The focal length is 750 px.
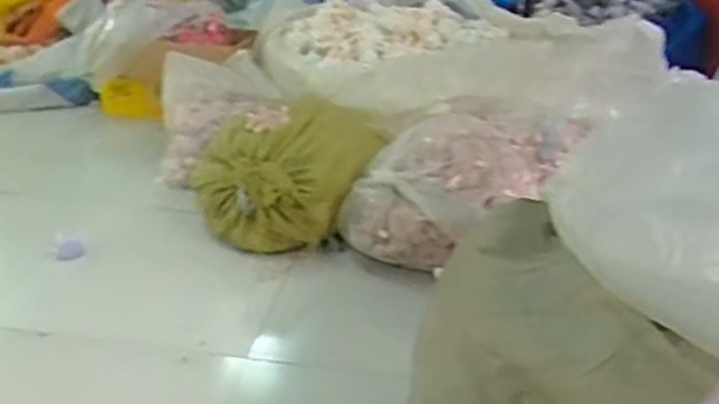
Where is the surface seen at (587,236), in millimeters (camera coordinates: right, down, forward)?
(253, 38, 826)

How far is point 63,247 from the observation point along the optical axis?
1723 millimetres

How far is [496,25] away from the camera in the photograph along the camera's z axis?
2423 millimetres

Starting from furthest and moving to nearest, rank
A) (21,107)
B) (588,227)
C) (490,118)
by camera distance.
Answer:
(21,107) → (490,118) → (588,227)

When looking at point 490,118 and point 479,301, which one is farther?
point 490,118

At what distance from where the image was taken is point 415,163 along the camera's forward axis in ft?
5.45

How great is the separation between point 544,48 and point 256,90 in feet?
2.80

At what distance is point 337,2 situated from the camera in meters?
2.32

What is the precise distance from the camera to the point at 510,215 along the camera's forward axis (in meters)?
1.11

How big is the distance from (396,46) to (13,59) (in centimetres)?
132.2

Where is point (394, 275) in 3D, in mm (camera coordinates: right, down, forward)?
(82, 170, 1734)

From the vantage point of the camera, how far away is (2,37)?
2.63 metres

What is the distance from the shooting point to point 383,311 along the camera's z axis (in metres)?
1.76

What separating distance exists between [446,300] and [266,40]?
129.5 centimetres

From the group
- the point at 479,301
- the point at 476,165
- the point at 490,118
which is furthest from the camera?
the point at 490,118

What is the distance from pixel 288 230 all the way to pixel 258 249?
164 millimetres

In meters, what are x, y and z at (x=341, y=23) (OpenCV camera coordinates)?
(-0.054, -0.527, 2.207)

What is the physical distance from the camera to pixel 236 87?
87.33 inches

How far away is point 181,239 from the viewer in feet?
5.84

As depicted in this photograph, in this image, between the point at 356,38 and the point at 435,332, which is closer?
the point at 435,332

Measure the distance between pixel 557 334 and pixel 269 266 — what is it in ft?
3.21

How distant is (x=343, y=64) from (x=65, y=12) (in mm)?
1183

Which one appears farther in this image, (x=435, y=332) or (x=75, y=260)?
(x=75, y=260)
